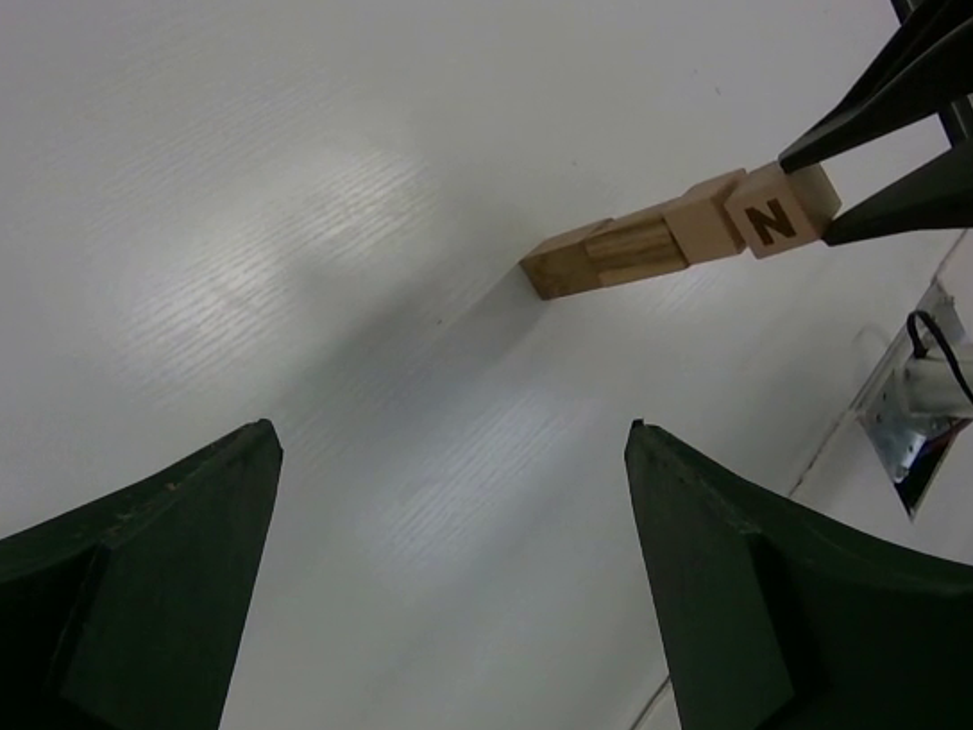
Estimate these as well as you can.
Laterally, the small light tan wooden cube at (782, 212) lies away from the gripper tips by 12.9cm to the right.
